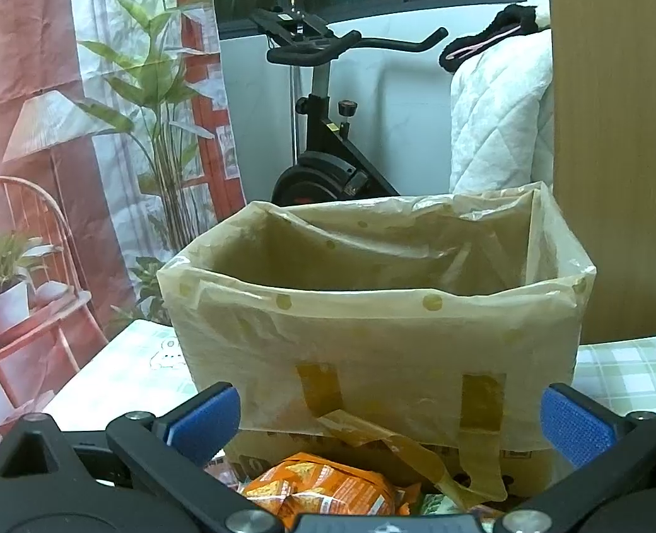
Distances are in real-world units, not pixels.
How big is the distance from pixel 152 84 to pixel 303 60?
37.8cm

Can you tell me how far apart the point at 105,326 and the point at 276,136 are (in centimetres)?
99.5

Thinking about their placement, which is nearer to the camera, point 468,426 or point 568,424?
point 568,424

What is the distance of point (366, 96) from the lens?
1571 millimetres

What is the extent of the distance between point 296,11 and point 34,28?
843 millimetres

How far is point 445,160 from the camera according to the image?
142.7 centimetres

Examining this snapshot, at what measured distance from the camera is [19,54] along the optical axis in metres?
0.788

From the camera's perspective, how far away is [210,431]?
0.357 feet

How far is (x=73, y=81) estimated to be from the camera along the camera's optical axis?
89.9cm

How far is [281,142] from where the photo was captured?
1.778 m

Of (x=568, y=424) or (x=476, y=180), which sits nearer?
(x=568, y=424)

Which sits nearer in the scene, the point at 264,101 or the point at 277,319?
the point at 277,319

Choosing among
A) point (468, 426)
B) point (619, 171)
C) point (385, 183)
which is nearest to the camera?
point (468, 426)

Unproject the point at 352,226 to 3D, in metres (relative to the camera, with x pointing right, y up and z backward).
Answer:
(0.025, 0.040, -0.475)

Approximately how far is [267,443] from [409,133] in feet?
4.296

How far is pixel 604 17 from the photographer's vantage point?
0.476m

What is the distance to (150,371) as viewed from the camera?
2.068ft

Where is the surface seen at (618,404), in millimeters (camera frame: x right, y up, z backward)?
(304, -148, -414)

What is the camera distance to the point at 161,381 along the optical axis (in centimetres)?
60.2

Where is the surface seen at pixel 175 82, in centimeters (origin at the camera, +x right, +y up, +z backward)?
(-39.4, 46.0, -108.2)

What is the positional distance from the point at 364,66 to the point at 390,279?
1.263 metres

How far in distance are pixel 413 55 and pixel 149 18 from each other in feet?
2.652

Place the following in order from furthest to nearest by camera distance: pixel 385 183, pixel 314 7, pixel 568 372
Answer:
1. pixel 314 7
2. pixel 385 183
3. pixel 568 372
